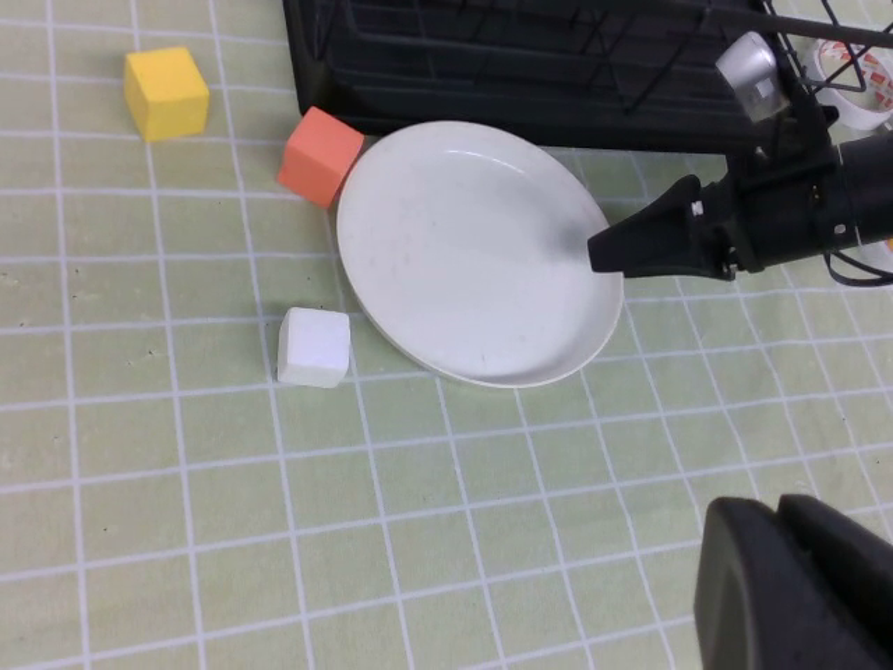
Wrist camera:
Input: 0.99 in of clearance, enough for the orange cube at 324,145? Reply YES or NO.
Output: NO.
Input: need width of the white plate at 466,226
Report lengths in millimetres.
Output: 194 mm.
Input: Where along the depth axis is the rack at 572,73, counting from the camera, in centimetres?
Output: 63.7 cm.
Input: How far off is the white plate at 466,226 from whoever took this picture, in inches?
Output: 22.4 in.
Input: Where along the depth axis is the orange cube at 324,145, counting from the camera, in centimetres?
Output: 50.9 cm.
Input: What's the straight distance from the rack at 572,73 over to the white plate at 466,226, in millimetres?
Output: 163 mm.
